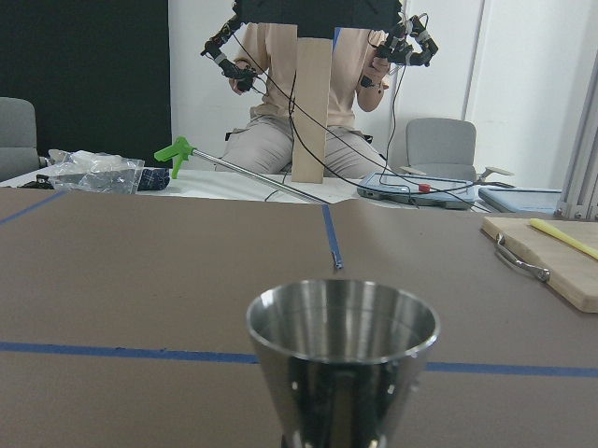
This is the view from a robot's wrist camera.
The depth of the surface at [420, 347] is 0.183 m.
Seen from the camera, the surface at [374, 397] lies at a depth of 0.167 m.
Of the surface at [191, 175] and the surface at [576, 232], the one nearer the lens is the surface at [576, 232].
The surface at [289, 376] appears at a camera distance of 0.174 m.
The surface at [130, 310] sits 0.351 m from the camera.
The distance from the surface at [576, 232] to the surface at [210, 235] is 0.461 m.
